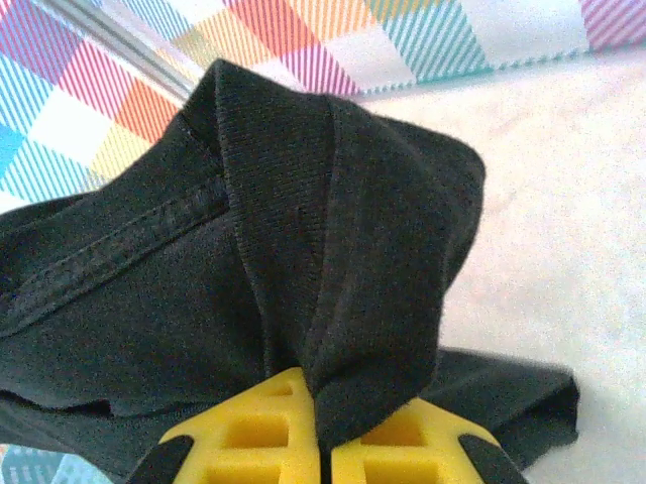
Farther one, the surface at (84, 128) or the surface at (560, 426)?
surface at (84, 128)
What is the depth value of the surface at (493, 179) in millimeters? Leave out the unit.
341
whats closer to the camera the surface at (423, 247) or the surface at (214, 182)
surface at (423, 247)
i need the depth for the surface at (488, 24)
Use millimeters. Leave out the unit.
360
